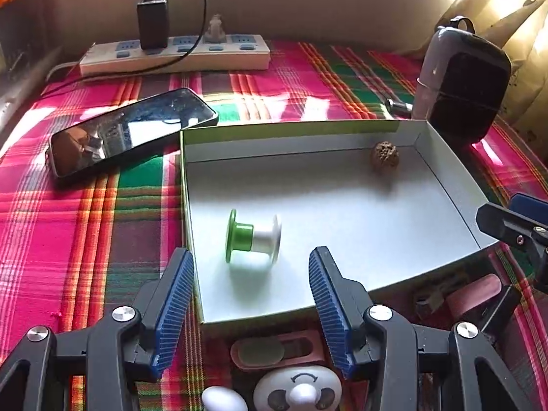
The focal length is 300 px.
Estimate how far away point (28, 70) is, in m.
0.372
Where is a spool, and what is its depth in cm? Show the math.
Position in the image: (245, 237)
Edges: (226, 235), (279, 240)
Apparent size = sqrt((279 - 226)^2 + (240 - 235)^2) = 53 px
Actual size ≈ 3.1 cm
Depth = focal length * actual size / apparent size = 300 * 3.1 / 53 = 17.5 cm
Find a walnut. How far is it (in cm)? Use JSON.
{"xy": [385, 155], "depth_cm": 24.2}
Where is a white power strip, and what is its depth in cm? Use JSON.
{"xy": [240, 51], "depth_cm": 36.6}
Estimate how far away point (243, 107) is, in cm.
31.1
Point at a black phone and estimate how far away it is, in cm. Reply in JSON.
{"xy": [123, 137], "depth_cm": 25.1}
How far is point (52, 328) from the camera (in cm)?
14.1
